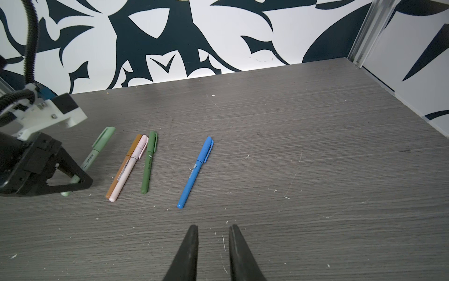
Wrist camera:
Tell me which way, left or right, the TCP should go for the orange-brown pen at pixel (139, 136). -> left
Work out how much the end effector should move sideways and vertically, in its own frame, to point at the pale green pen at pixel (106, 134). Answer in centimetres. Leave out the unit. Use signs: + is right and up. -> (-22.0, -4.6)
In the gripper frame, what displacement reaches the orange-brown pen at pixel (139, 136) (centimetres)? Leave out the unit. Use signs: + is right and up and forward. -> (-16.4, -6.1, 26.2)
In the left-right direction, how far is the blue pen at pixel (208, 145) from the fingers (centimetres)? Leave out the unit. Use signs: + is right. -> -0.9
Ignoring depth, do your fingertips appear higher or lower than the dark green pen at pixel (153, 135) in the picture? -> Lower
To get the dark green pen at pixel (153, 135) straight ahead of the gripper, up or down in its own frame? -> down
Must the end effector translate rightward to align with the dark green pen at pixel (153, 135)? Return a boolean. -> False
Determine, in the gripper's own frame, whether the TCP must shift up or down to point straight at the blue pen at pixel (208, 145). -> down
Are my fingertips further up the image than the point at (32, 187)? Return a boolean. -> False
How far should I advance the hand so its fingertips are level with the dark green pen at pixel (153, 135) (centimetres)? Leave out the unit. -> 25.9
